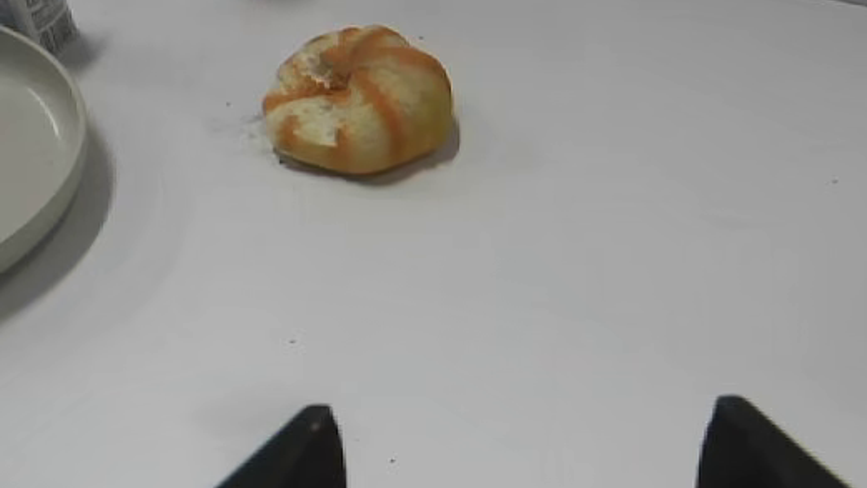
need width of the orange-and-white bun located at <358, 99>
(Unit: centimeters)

10.3 cm or so.

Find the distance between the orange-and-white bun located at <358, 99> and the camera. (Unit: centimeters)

About 43.5 cm from the camera.

